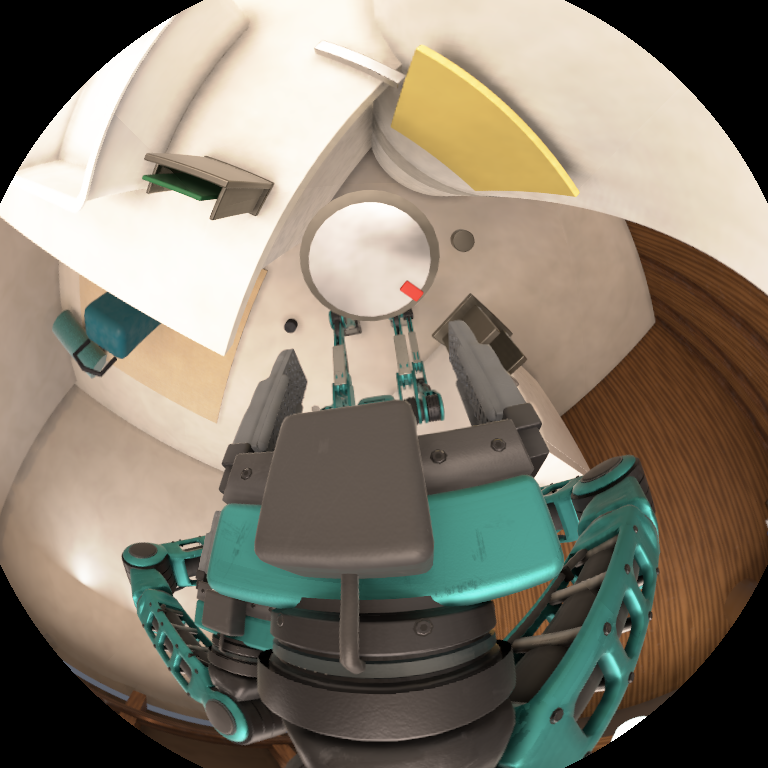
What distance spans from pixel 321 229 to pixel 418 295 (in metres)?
0.14

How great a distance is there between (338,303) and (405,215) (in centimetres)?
13.9

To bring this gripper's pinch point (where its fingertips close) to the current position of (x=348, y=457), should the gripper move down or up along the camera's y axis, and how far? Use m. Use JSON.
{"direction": "down", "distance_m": 0.033}

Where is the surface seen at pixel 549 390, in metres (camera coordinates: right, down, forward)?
(1.354, 0.053, 1.791)

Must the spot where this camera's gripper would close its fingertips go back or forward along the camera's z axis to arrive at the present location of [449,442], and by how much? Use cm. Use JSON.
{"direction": "back", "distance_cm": 8.6}

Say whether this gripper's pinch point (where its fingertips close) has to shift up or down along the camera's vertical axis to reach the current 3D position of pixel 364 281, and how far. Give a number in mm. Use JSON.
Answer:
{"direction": "up", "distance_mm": 107}

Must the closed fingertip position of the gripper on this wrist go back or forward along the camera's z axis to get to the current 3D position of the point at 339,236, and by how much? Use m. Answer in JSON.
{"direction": "forward", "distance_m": 0.102}

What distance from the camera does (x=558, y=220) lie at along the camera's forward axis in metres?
0.96

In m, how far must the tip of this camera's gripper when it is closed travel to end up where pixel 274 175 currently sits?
0.28

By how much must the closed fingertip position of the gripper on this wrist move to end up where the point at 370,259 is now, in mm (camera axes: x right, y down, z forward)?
(-9, -129, 123)

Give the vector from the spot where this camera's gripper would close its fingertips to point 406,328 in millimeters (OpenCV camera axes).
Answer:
(132, -290, 1244)

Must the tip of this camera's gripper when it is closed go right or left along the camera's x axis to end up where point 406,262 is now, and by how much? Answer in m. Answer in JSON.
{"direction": "right", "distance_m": 0.034}

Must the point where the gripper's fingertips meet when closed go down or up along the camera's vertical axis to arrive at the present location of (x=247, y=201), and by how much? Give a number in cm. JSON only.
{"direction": "up", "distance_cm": 18.7}

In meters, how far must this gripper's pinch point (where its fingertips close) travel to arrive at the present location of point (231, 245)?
0.29

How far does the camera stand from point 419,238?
10.41 inches

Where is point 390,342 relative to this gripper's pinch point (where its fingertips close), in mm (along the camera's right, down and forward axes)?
(44, -219, 1299)

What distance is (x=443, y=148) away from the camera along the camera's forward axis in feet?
0.82

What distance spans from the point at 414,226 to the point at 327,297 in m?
0.14

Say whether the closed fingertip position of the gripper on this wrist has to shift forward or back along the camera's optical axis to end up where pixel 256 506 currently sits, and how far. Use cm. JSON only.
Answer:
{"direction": "back", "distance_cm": 9.4}

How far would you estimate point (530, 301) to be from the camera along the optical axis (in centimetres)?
129.7
